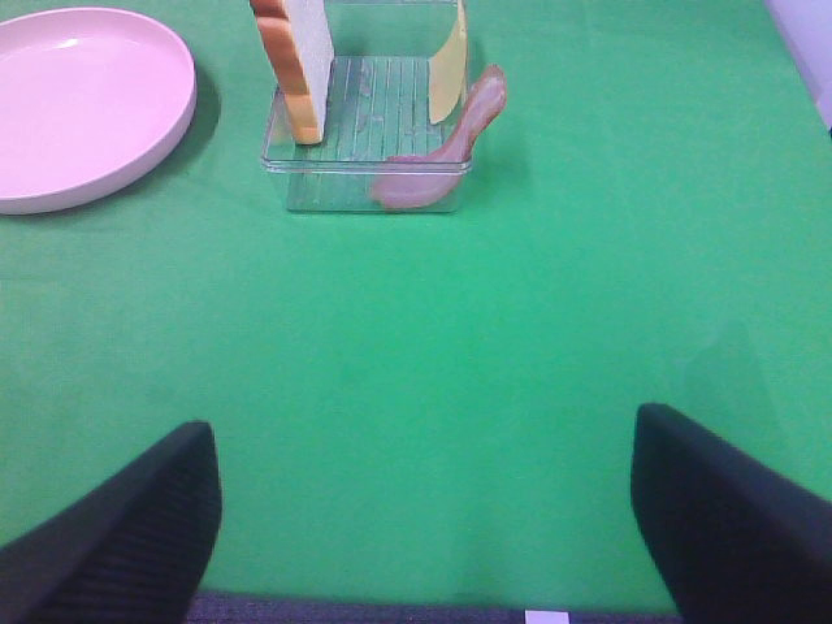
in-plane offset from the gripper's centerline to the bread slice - 0.068 meters left, then 0.079 meters up
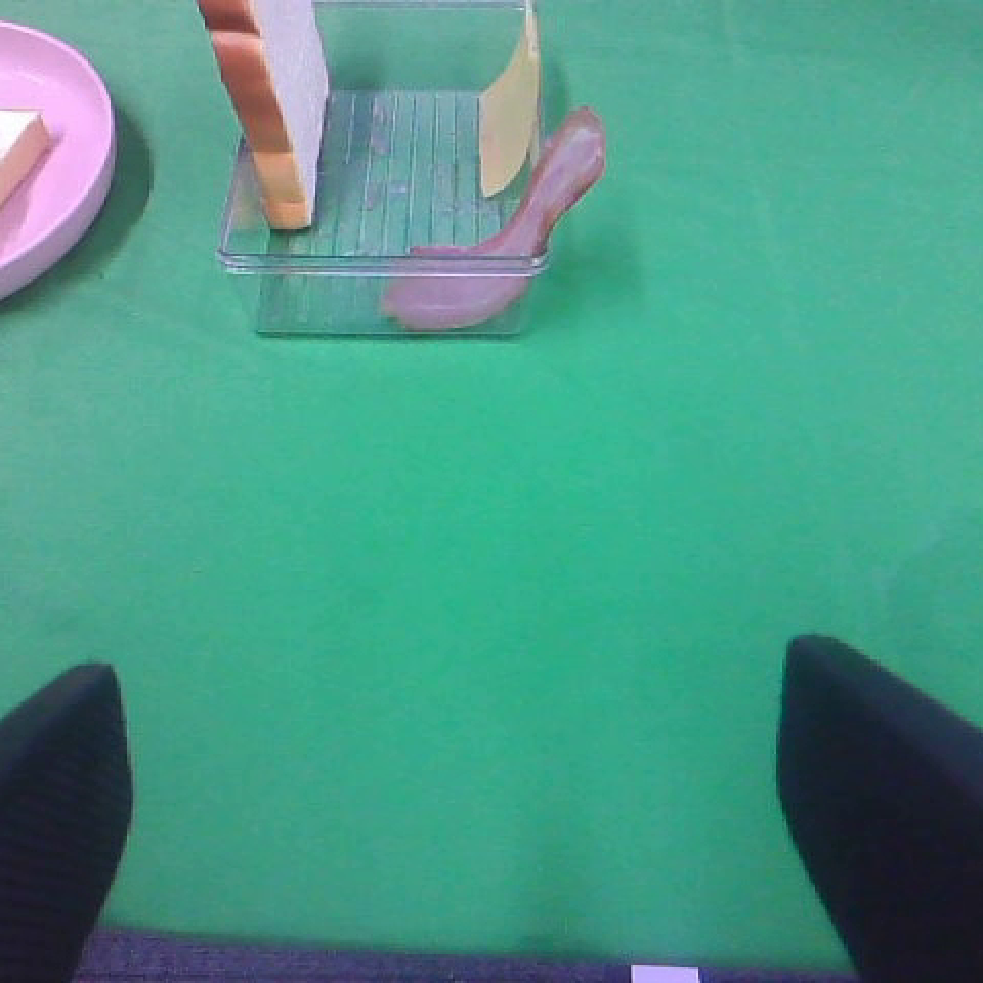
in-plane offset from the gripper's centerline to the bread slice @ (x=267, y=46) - 0.059 meters left, then 0.078 meters up
